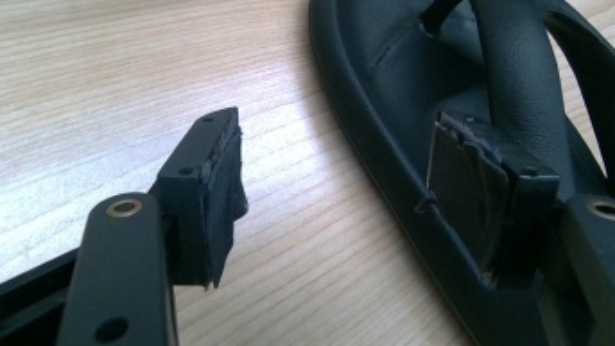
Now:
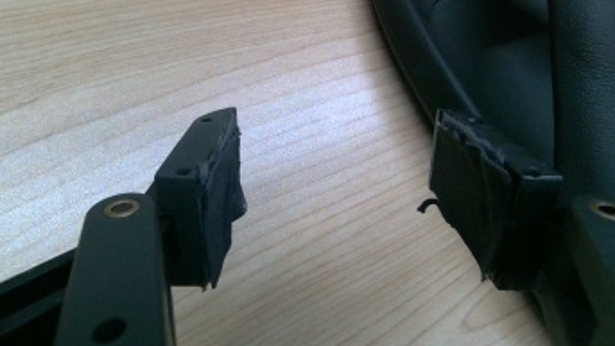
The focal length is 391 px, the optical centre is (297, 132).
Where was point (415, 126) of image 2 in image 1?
[364, 191]
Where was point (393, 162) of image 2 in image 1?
[342, 233]
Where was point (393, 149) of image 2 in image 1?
[342, 219]
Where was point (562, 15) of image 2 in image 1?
[499, 80]
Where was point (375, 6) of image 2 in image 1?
[319, 66]
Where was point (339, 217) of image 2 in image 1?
[287, 303]
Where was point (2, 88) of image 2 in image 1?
out of view
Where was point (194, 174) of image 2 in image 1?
on the gripper
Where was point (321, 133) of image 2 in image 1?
[265, 211]
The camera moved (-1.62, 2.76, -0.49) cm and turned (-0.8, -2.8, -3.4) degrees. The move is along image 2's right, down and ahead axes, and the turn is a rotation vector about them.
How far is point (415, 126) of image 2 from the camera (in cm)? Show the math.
Match in image 1: (364, 191)
Lens distortion: small
Corrected for the turn = (364, 191) rotated by (0.8, 2.8, 3.4) degrees = (380, 190)
Disparity in y = 190 - 126 = 64 px
Pixels from centre = 190 - 132 = 58 px
Depth = (focal length · move down - pixels from centre · move ahead) / disparity = (391 · 2.76 - 58 · (-0.49)) / 64 = (1079.16 - (-28.42)) / 64 = 1107.58 / 64 = 17.3 cm
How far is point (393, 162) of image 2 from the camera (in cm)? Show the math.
Match in image 1: (342, 233)
Lens distortion: small
Corrected for the turn = (342, 233) rotated by (0.8, 2.8, 3.4) degrees = (355, 231)
Disparity in y = 231 - 162 = 69 px
Pixels from centre = 231 - 132 = 99 px
Depth = (focal length · move down - pixels from centre · move ahead) / disparity = (391 · 2.76 - 99 · (-0.49)) / 69 = (1079.16 - (-48.51)) / 69 = 1127.67 / 69 = 16.3 cm
